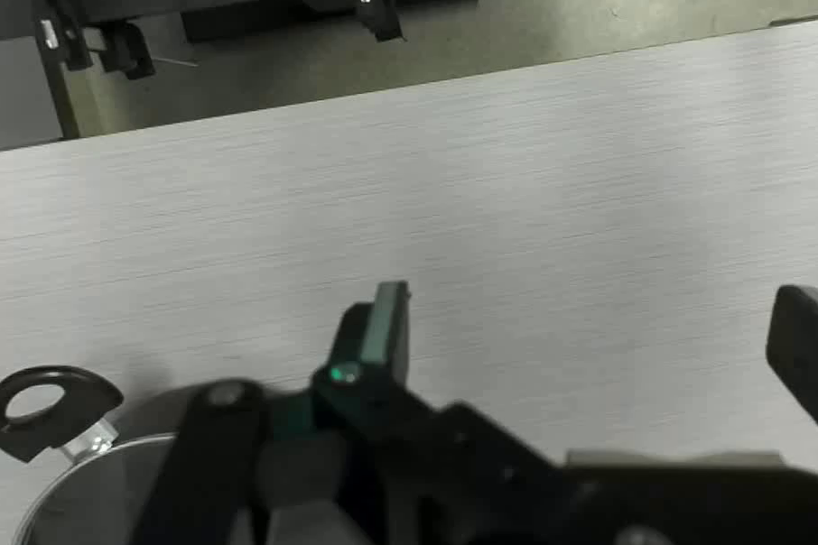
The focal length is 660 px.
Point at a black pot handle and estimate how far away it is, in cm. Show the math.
Position in the image: (79, 414)
Edge pixels: (25, 369), (72, 440)
Size in pixels = √((72 − 25)² + (440 − 369)²) = 85 px
Physical size ≈ 5.7 cm
Depth = focal length × physical size / size in pixels = 660 × 5.7 / 85 = 44.3 cm
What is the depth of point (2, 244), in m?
0.516
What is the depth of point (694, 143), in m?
0.529
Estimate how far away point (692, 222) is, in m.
0.545
